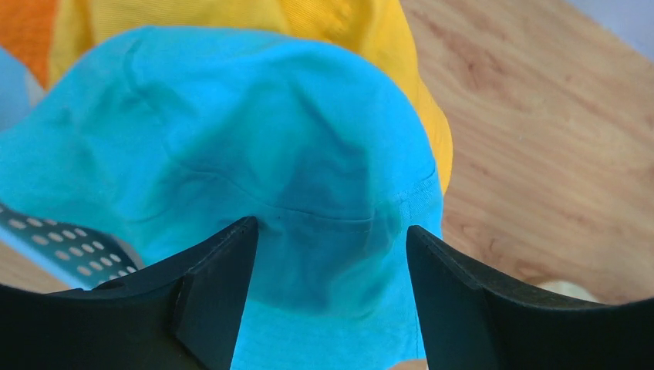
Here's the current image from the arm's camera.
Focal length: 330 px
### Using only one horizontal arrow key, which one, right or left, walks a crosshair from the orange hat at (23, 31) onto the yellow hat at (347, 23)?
Right.

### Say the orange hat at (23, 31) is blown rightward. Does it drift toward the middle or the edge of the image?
The middle.

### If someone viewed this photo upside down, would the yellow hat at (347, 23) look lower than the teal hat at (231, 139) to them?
Yes.

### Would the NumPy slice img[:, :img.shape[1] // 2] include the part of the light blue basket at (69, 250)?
Yes.

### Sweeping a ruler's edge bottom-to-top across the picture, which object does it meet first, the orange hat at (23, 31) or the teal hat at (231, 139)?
The teal hat.

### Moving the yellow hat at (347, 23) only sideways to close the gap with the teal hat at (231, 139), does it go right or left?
Left.

